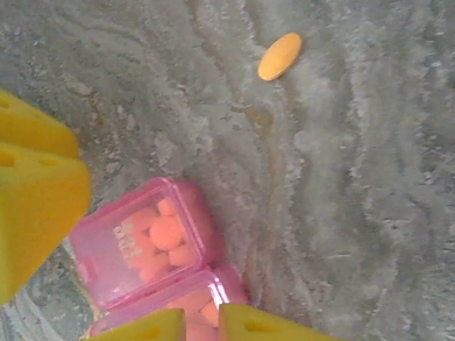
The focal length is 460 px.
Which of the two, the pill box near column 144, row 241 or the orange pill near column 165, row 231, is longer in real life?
The pill box
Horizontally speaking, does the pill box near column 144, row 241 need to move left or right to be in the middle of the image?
Right
